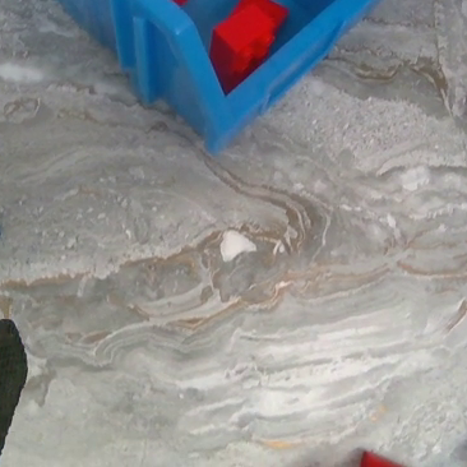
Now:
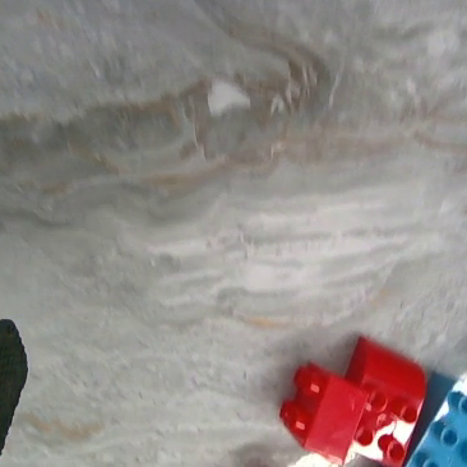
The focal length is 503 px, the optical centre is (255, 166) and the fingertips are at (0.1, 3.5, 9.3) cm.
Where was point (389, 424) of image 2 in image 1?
out of view
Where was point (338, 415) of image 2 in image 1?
out of view
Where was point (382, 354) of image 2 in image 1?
[385, 465]
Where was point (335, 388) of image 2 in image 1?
out of view
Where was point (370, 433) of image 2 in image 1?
out of view
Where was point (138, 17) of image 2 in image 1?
[159, 183]
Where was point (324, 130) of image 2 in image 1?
[320, 266]
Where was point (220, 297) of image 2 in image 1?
[240, 424]
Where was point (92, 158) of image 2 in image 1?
[127, 307]
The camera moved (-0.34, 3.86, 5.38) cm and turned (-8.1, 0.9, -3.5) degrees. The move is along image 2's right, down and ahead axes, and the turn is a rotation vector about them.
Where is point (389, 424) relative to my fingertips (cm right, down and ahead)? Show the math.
In image 1: out of view, so can't triangulate
Depth by eye ≈ 22.1 cm
Right of the camera ≈ 6.0 cm
Down from the camera ≈ 11.5 cm
From the fingertips = (right, down, depth) - fingertips = (6.0, 11.5, 22.1) - (0.1, 3.5, 9.3) = (5.9, 8.0, 12.8) cm
Between the fingers? no
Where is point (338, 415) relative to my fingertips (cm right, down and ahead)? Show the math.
In image 1: out of view, so can't triangulate
Depth by eye ≈ 20.8 cm
Right of the camera = (x - centre x) × depth / focal length = (338 - 255) × 20.8 / 503 = 3.4 cm
Down from the camera = (y - centre y) × depth / focal length = (415 - 166) × 20.8 / 503 = 10.3 cm
From the fingertips = (right, down, depth) - fingertips = (3.4, 10.3, 20.8) - (0.1, 3.5, 9.3) = (3.3, 6.8, 11.5) cm
Between the fingers? no
